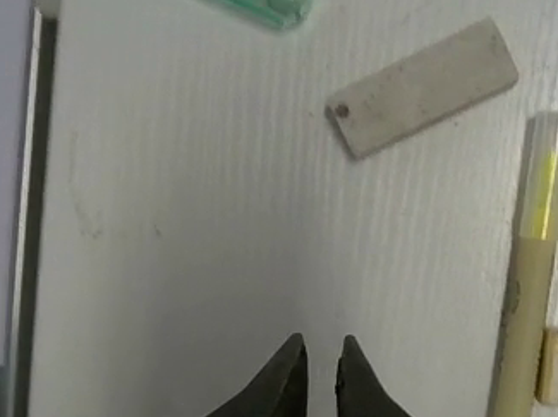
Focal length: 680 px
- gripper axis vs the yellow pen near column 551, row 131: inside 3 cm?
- No
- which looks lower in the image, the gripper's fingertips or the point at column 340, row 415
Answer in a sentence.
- The point at column 340, row 415 is lower in the image.
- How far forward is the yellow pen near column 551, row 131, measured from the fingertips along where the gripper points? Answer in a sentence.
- The along-axis distance from the fingertips to the yellow pen near column 551, row 131 works out to 0.082 m.
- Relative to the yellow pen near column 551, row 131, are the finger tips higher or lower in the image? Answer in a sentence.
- In the image, the finger tips appear lower than the yellow pen near column 551, row 131.
